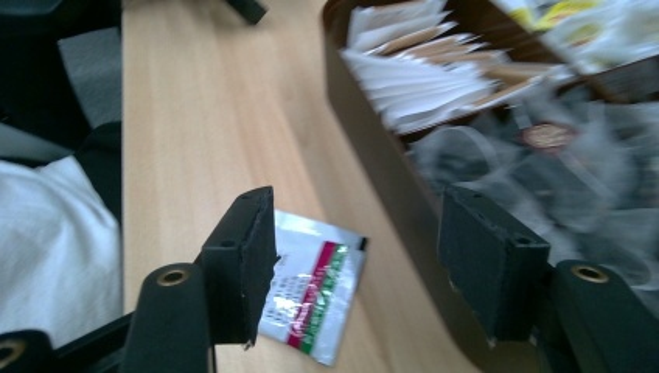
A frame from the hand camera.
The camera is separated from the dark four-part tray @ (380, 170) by 0.19 m.
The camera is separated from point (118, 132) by 0.30 m.
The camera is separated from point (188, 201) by 0.21 m.
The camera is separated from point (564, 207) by 0.14 m.
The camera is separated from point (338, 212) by 0.21 m.
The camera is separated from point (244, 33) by 0.31 m.
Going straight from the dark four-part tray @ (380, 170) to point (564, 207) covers 0.09 m.
